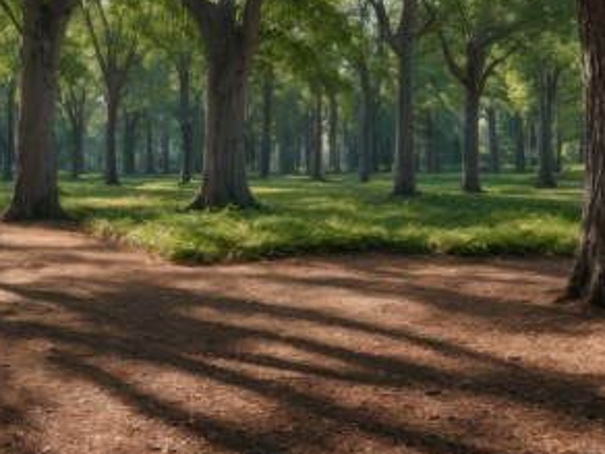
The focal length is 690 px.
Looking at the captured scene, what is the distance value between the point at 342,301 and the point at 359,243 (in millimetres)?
3641

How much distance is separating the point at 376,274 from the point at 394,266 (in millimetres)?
711

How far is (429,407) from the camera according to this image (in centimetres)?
418

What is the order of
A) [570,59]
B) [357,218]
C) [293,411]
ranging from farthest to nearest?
[570,59] → [357,218] → [293,411]

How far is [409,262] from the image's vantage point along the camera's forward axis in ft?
31.6

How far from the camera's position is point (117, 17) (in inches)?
1202

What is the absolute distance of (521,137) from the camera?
5231cm

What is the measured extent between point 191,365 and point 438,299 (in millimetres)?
3122

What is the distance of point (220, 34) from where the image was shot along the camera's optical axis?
50.0 feet

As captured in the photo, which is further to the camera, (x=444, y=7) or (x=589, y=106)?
(x=444, y=7)

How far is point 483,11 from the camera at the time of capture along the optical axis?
24.2 m

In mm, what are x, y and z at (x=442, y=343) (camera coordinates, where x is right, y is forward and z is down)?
(1051, 5570, 879)

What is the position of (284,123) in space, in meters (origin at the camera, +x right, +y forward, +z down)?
(-1.58, 59.40, -8.93)

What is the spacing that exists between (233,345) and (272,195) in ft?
56.4

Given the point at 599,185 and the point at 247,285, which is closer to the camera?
the point at 599,185

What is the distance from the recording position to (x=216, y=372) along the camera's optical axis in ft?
15.6

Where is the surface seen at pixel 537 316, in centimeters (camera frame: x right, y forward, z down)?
(204, 647, 77)

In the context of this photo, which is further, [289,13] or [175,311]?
[289,13]

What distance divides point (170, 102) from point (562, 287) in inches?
2045

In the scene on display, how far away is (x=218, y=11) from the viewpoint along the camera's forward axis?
15.2 m

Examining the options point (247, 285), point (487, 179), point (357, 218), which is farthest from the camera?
point (487, 179)

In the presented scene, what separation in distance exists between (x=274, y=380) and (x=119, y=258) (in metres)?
5.74

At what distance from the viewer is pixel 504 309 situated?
22.2 ft
